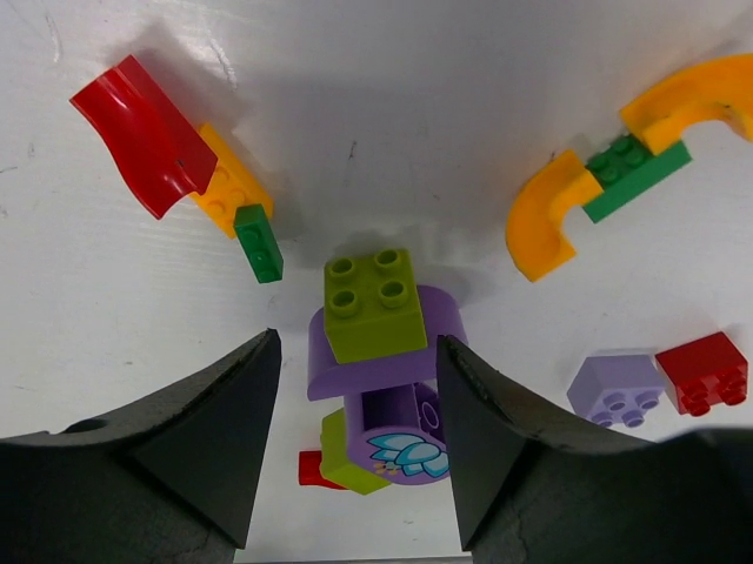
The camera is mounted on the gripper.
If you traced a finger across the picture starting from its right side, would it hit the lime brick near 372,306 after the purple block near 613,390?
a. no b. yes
b. yes
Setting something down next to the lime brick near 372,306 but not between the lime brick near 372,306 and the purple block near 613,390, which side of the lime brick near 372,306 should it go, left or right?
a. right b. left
b. left
